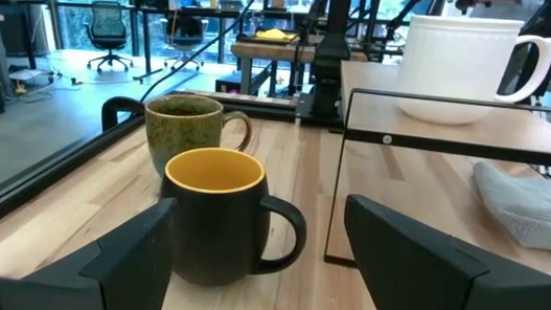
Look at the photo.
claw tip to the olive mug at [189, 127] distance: 31.8 centimetres.
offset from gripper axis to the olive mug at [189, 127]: Left by 6.0 centimetres and down by 5.9 centimetres.
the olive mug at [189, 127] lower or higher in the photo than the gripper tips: Higher.
